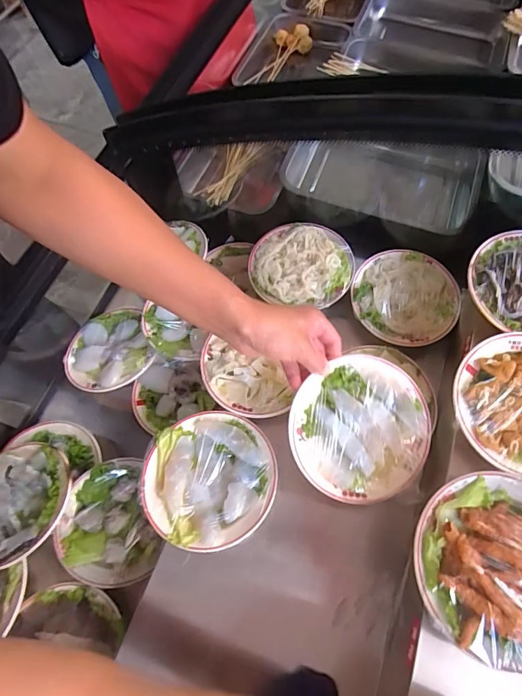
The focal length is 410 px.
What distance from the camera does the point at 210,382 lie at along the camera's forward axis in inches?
20.95

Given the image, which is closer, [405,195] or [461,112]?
[461,112]

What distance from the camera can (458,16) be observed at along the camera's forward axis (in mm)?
843

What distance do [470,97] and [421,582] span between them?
446 mm

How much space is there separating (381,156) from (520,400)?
483 millimetres

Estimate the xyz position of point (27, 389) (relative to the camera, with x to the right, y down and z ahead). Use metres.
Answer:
(-0.407, 0.074, 0.796)

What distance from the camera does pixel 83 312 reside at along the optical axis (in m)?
0.761

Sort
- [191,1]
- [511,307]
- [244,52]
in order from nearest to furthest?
[511,307], [191,1], [244,52]

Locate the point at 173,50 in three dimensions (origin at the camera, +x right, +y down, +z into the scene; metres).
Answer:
(-0.170, -0.614, 0.874)

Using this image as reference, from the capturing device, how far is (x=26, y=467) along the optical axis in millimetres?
589

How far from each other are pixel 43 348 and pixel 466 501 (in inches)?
25.43

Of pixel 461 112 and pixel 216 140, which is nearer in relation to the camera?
pixel 461 112

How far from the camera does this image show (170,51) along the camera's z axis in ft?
2.872

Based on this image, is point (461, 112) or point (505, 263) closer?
point (461, 112)

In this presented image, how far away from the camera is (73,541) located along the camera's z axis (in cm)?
55.5

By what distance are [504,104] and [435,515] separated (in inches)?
15.12

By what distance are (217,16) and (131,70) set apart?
20.7 cm

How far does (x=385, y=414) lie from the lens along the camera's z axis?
17.25 inches

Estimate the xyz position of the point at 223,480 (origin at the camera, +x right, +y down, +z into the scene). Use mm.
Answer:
(-38, 154, 491)

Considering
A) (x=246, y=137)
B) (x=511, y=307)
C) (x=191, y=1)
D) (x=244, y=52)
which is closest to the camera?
(x=511, y=307)

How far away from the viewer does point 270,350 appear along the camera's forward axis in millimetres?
401

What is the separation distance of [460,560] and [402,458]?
11.5 cm

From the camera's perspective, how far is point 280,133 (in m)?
0.499
